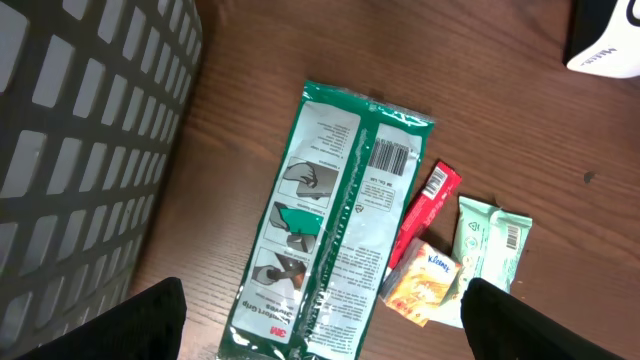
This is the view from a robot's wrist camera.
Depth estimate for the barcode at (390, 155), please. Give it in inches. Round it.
13 in
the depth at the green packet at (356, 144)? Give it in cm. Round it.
33 cm
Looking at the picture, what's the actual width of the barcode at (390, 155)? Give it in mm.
34 mm
